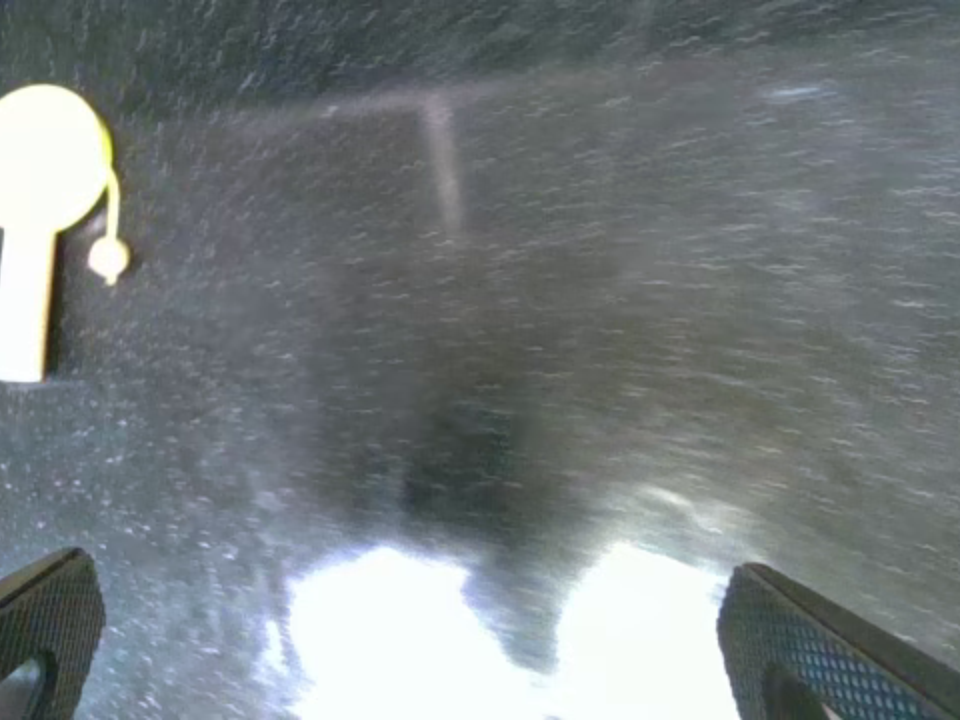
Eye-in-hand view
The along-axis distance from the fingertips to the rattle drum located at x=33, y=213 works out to 14 cm.
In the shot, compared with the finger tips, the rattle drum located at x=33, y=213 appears higher.
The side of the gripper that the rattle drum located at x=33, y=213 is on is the left.
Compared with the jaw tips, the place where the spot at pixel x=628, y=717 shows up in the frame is lower.
